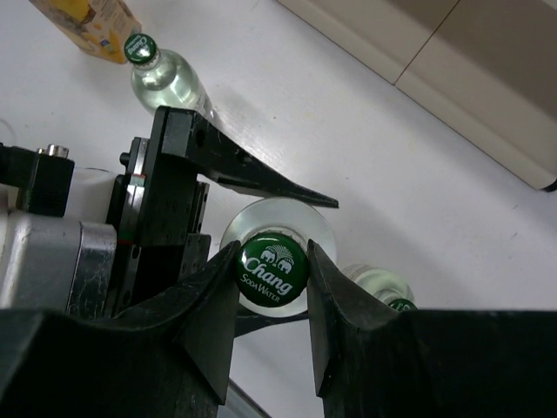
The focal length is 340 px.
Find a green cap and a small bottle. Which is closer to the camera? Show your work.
Green cap: at (273, 266), depth ≈ 11.3 cm
Small bottle: at (165, 80), depth ≈ 31.2 cm
Compare the depths: 11.3 < 31.2
Answer: green cap
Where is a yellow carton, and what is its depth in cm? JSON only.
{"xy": [99, 25], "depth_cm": 39.0}
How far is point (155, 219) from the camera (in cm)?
15.1
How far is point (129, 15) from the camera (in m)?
0.427
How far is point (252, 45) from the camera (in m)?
0.461
